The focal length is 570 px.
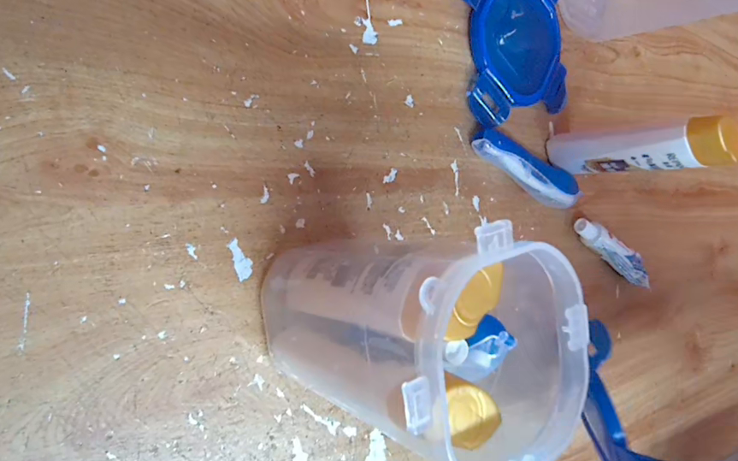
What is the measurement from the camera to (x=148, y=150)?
25.6 centimetres

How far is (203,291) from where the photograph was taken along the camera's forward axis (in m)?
0.27

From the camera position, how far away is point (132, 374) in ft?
0.83

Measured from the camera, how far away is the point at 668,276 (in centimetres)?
52.3

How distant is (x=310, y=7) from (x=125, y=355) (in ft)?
0.61

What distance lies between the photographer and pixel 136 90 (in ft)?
0.83

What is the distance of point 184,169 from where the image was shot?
0.871 ft

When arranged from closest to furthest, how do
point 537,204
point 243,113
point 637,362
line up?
1. point 243,113
2. point 537,204
3. point 637,362

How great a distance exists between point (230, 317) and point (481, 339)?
0.12m

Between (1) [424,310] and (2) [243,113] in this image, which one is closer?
(1) [424,310]

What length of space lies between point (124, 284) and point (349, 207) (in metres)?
0.12

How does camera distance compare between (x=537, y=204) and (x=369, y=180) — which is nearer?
(x=369, y=180)

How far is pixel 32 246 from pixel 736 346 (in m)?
0.65

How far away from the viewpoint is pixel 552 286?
21.7 centimetres

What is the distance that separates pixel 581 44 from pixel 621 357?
0.24m

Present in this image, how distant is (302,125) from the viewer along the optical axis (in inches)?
11.84

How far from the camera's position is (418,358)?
18.2 cm

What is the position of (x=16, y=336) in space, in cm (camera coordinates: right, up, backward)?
(-14.0, -3.9, -22.8)

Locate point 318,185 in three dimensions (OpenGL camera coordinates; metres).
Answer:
(-0.027, 0.023, -0.308)

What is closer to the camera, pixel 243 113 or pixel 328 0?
pixel 243 113

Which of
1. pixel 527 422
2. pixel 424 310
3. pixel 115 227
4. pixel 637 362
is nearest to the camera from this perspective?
pixel 424 310

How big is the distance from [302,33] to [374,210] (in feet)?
0.32

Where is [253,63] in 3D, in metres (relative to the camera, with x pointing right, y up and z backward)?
(-0.057, 0.078, -0.284)
